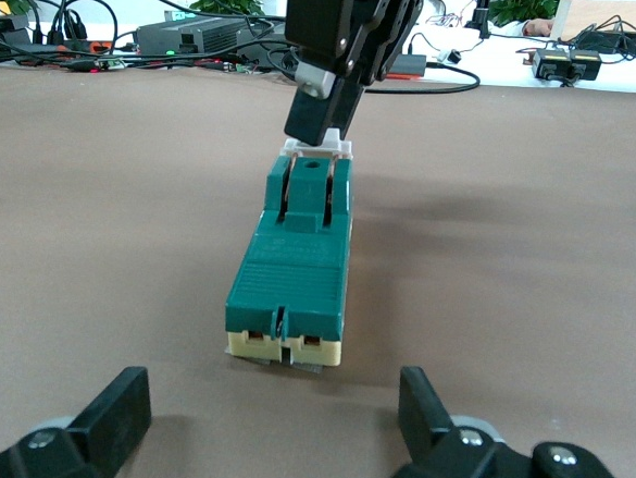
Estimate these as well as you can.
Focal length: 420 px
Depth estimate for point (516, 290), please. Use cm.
I'd say 20.9 cm.
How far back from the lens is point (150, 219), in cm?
Looks like 26.2 cm.
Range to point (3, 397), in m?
0.150 m, roughly.
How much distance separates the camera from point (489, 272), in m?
Approximately 0.221 m.
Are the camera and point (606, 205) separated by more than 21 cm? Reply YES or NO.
YES
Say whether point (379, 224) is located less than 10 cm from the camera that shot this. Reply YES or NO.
NO
